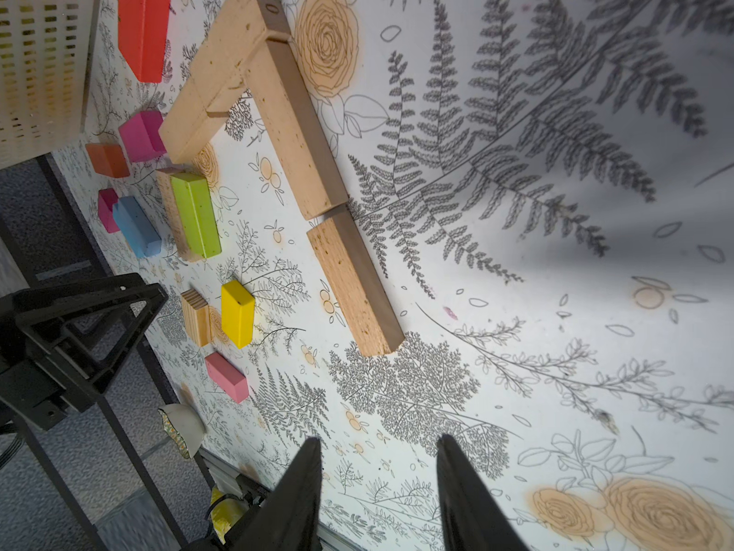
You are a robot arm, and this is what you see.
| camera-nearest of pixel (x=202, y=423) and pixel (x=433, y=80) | pixel (x=433, y=80) |
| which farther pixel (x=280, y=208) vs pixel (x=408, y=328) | pixel (x=280, y=208) |
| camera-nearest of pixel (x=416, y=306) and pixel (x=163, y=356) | pixel (x=416, y=306) |
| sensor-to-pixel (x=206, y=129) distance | 20.9 centimetres |
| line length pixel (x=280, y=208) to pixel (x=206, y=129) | 7.0 centimetres |
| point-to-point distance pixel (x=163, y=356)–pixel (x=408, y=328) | 56.1 centimetres |
